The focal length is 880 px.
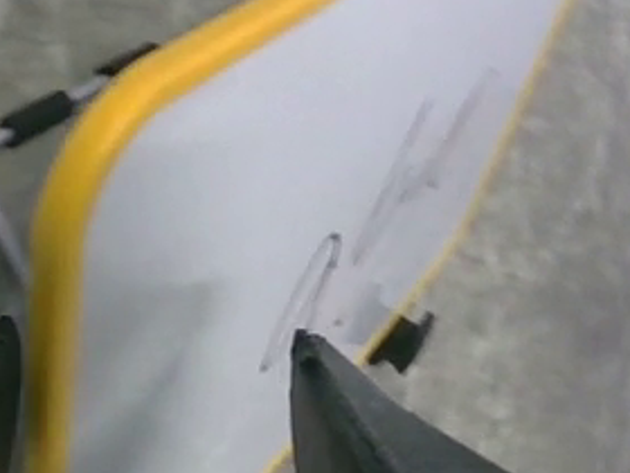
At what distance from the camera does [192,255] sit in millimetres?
149

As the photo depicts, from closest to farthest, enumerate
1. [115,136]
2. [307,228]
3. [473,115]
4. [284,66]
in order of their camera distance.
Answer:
[115,136], [284,66], [307,228], [473,115]

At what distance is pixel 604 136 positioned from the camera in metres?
0.680

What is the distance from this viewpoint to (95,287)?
0.400 feet

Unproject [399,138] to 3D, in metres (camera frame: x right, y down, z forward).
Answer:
(0.021, -0.026, 0.236)

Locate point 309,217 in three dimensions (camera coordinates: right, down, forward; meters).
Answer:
(-0.002, -0.004, 0.200)

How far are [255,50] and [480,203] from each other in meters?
0.401

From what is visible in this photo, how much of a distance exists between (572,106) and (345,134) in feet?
1.589

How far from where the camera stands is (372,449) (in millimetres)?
96

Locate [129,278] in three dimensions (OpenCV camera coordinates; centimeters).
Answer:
(-2.8, 0.6, 13.0)

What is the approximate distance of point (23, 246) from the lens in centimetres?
27.3

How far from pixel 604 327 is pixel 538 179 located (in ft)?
0.416

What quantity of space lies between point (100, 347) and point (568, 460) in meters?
0.487

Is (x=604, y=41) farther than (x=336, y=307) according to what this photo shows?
Yes

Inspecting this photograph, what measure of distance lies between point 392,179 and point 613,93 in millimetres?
500

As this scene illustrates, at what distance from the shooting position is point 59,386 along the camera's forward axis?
0.422 ft

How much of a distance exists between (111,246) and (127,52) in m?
0.214

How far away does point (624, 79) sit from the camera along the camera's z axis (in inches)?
28.69

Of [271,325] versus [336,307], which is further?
[336,307]

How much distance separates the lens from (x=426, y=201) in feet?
1.050

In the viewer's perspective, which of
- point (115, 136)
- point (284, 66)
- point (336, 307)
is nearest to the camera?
point (115, 136)

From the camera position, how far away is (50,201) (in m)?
0.107

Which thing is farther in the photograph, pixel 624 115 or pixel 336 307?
pixel 624 115
